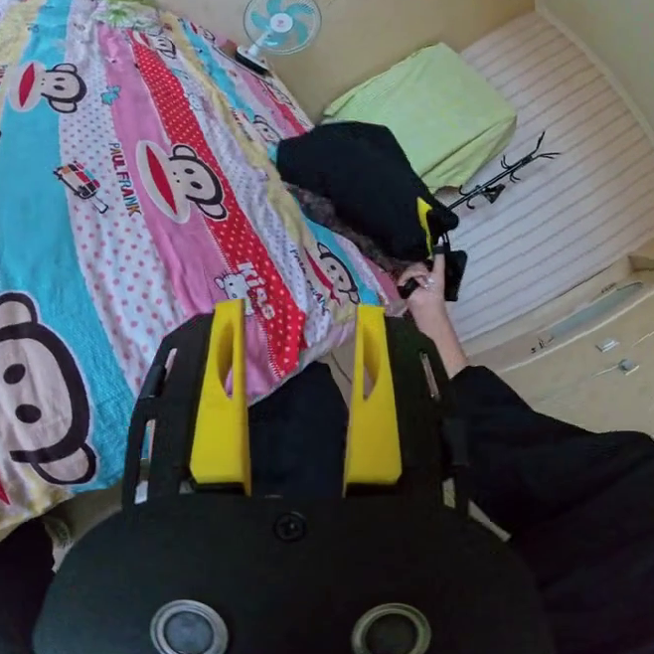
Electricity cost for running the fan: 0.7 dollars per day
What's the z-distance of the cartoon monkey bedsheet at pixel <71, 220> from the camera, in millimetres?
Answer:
244
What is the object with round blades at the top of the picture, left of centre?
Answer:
It is a small electric fan with blue blades.
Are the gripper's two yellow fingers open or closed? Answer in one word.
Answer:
Open
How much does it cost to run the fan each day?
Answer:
Running the fan costs 0.7 dollars per day.
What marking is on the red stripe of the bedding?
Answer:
The red stripe is covered with small white dots.
